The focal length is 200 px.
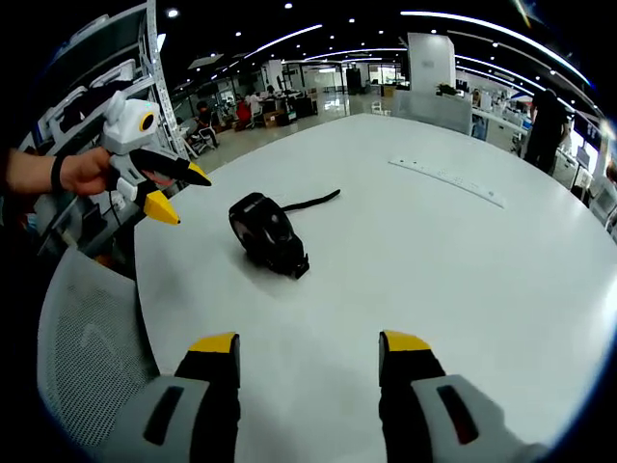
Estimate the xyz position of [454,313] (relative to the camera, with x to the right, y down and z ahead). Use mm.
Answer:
(154, 83, 170)

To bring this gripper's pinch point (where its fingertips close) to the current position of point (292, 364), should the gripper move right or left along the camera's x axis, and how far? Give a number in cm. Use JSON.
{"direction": "left", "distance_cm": 2.3}

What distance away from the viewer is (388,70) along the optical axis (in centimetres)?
380.9

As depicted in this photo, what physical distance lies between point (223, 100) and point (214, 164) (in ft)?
11.120

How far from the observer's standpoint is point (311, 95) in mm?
4557

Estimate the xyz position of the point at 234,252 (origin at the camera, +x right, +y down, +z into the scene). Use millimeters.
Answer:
(-116, 22, 288)

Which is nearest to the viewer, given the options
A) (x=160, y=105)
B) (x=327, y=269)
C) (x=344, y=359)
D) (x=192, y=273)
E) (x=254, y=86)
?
(x=344, y=359)

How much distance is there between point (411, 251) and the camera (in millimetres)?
244

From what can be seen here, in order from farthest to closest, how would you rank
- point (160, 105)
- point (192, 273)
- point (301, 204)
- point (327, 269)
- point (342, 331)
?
1. point (160, 105)
2. point (301, 204)
3. point (192, 273)
4. point (327, 269)
5. point (342, 331)

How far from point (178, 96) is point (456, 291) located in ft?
21.586

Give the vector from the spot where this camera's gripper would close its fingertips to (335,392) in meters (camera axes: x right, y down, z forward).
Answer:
(0.016, 0.074, 0.016)

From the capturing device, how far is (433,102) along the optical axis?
0.720 m

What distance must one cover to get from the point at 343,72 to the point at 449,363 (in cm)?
642.2

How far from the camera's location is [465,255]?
222 mm

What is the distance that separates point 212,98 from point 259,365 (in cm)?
639.2

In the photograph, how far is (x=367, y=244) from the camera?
0.865 ft

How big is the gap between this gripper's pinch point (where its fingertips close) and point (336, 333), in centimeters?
7.0

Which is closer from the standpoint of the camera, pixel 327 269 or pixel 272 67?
pixel 327 269

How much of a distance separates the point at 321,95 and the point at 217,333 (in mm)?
5975

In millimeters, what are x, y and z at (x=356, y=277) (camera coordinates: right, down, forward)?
(51, 46, 230)

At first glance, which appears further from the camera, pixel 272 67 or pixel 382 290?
pixel 272 67

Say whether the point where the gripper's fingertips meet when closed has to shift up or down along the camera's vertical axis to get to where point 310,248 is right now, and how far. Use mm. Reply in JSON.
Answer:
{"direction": "up", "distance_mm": 47}

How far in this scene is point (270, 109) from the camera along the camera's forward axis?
13.401 feet

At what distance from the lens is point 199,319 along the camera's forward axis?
0.687ft

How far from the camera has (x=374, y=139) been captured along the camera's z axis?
0.584 metres
